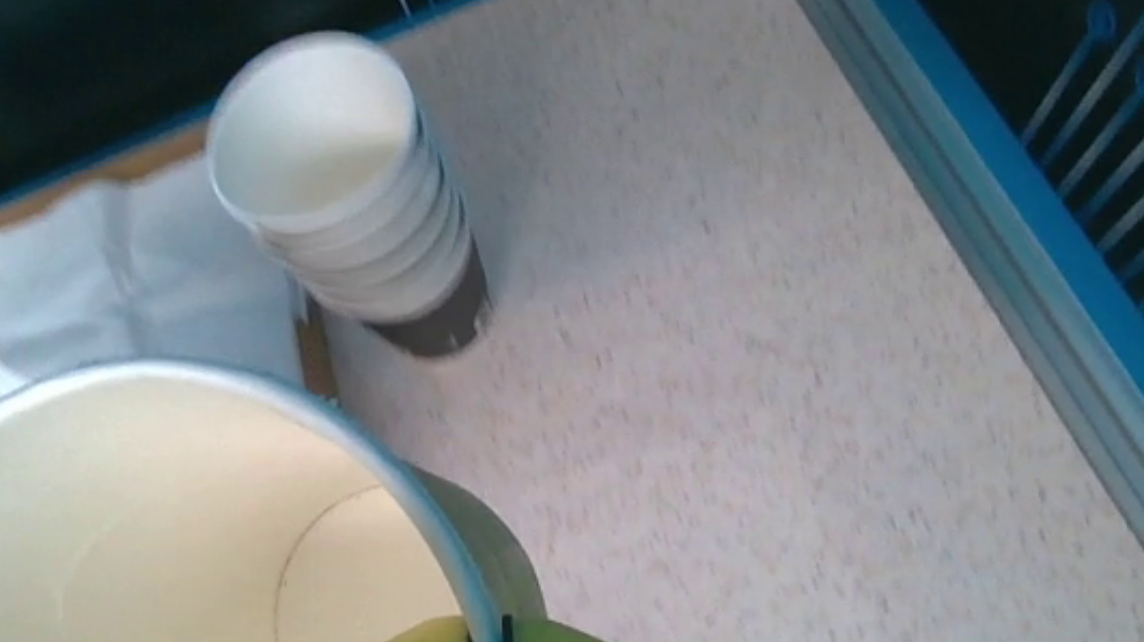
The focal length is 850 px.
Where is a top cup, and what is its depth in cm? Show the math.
Pixel: (315, 126)
Edge pixels: (210, 158), (415, 107)
Apparent size = sqrt((415 - 210)^2 + (158 - 107)^2) = 211 px
True size: about 8.8 cm
Distance = focal length * true size / apparent size = 850 * 8.8 / 211 = 35.5 cm
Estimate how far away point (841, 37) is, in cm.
52.3
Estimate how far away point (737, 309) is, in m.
0.46
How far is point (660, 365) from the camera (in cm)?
46.3
